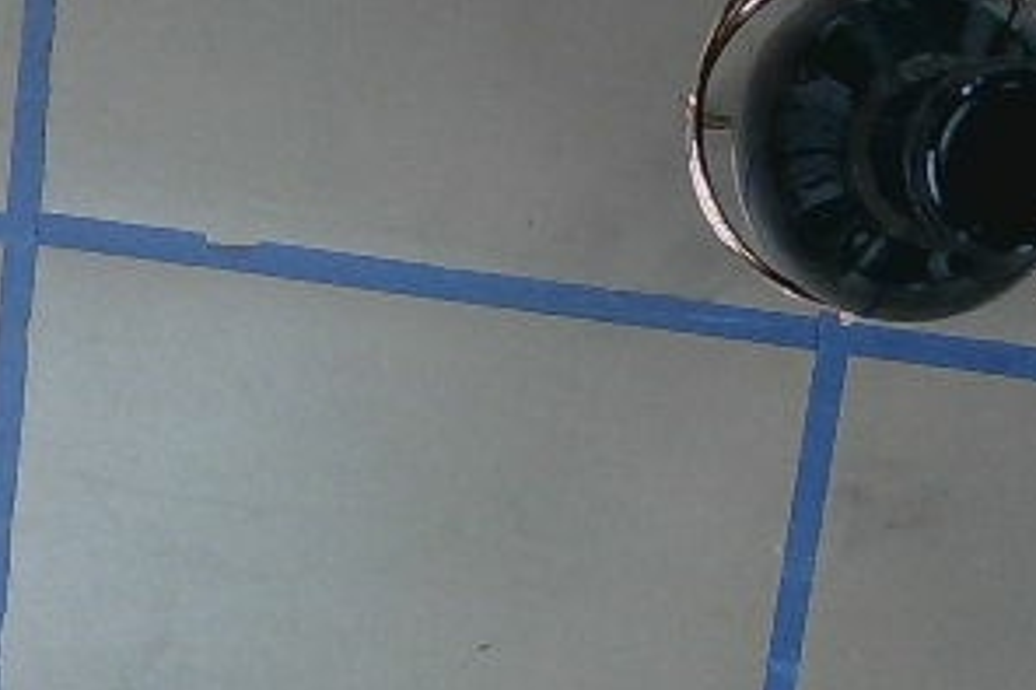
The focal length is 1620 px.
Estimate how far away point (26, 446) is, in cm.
49.1
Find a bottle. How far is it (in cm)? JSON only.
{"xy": [922, 138], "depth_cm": 23.3}
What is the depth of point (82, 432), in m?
0.49
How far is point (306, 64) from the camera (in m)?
0.47
